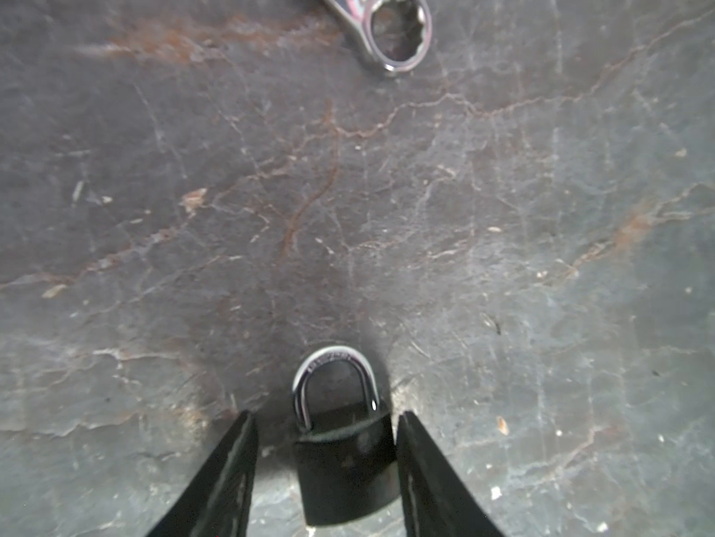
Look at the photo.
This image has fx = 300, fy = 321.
The distance separating the silver shackle at 337,353 from the fingertips is 0.9 inches.
The distance from the fingertips to the dark padlock at 343,446 is 0.4 inches.
